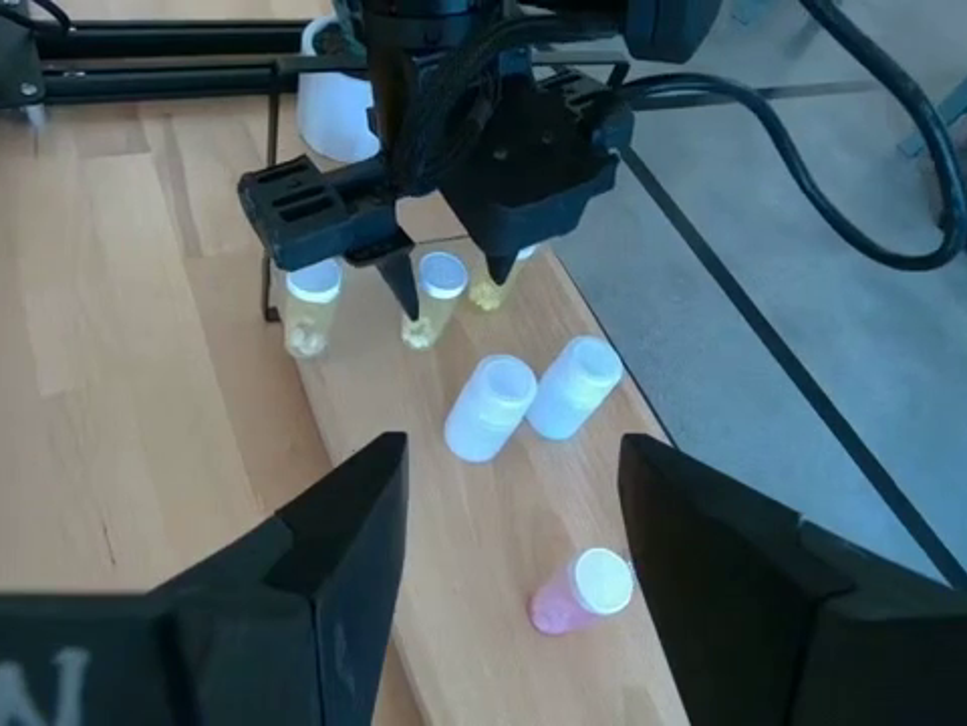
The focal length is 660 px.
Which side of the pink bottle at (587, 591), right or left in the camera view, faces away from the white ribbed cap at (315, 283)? right
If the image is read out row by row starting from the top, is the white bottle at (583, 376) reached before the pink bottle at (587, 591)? yes
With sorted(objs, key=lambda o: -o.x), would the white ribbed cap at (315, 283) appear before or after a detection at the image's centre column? after
